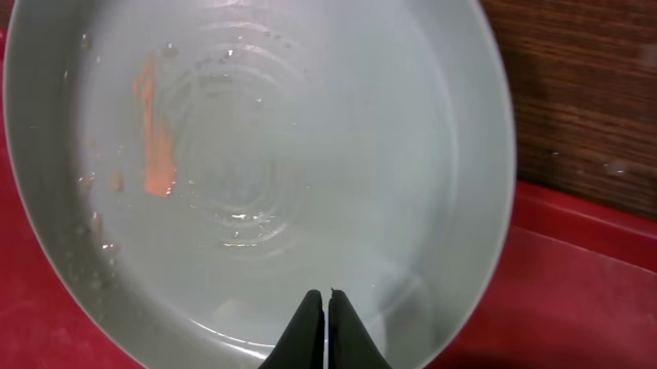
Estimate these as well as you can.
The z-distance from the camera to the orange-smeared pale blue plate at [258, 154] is 13.0 centimeters.
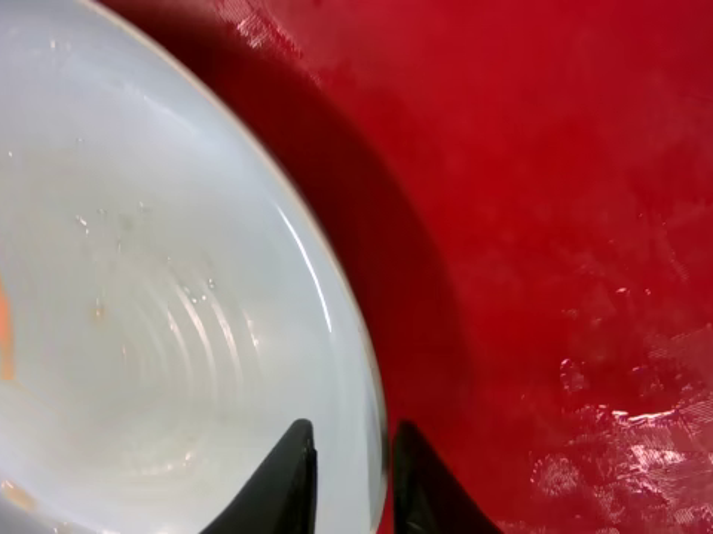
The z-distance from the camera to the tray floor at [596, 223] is 9.0 centimeters.
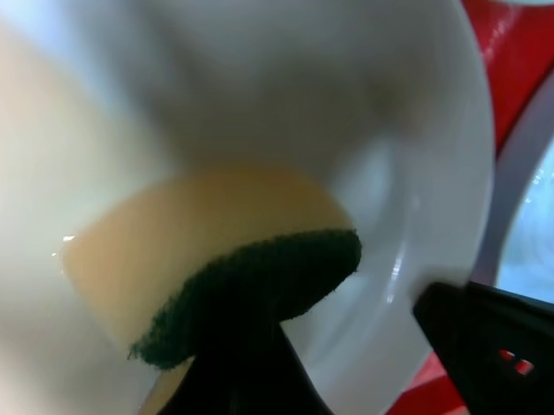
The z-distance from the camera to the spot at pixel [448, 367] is 11.7 centimeters.
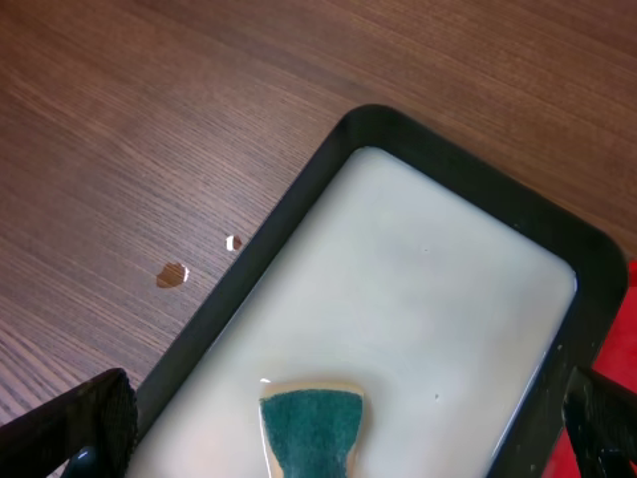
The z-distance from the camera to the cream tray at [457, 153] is 25.0 centimeters.
